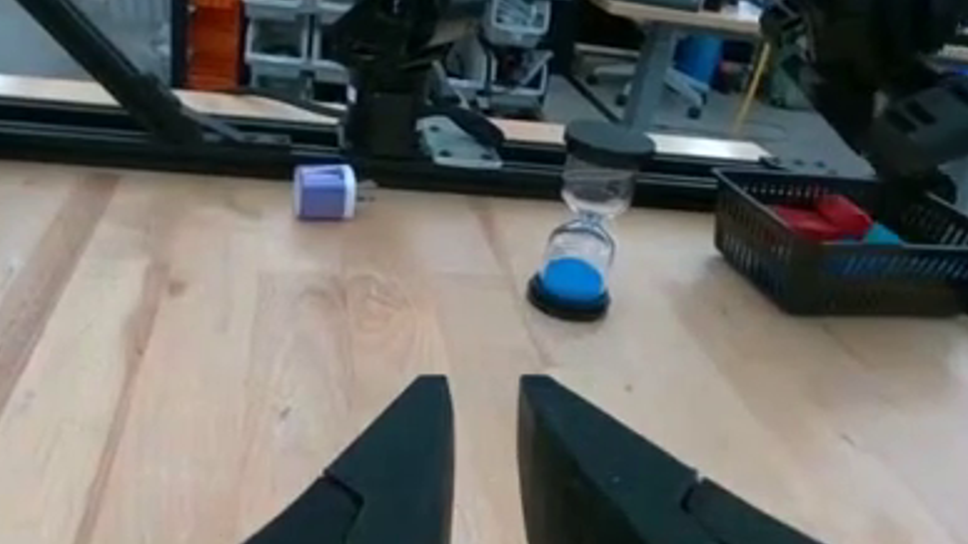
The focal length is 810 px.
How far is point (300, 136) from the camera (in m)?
0.584
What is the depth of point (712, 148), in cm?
74.8
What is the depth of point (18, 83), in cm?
62.3
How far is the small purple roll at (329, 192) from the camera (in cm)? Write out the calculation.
Actual size ≈ 3.8 cm
Endpoints: (293, 192), (355, 192)
Apparent size = 355 - 293 = 62 px
Distance from the camera = focal length · actual size / apparent size = 810 · 3.8 / 62 = 49.6 cm
